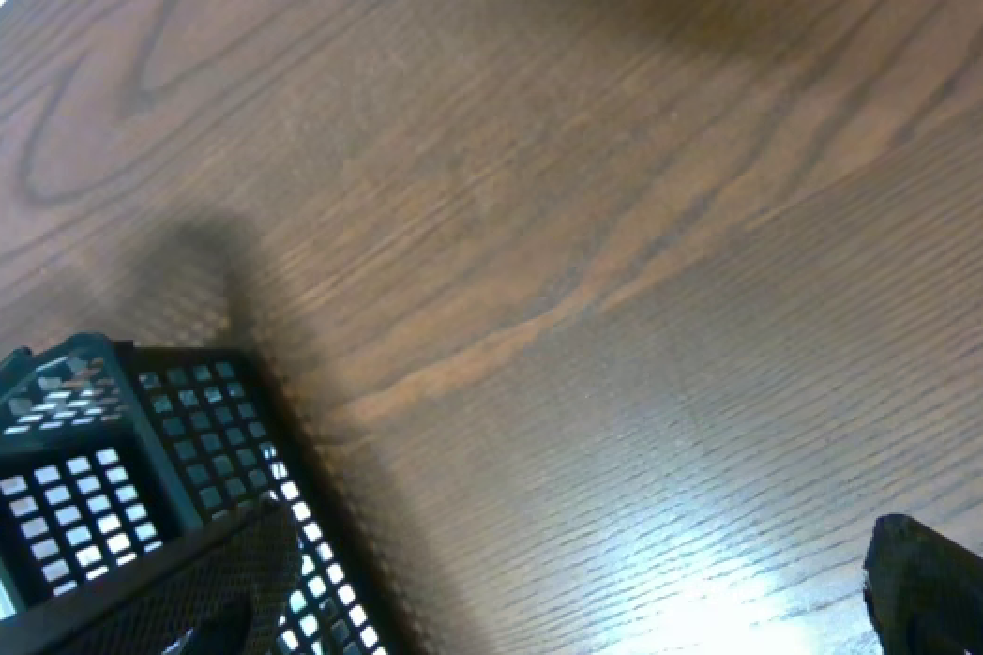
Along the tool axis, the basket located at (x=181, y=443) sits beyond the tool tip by 15.3 centimeters.
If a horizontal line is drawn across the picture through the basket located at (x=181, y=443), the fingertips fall below it.
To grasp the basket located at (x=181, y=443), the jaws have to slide left.
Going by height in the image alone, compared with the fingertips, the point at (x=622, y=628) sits lower.
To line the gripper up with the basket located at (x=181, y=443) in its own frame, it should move 18.0 centimeters to the left and 8.8 centimeters down.
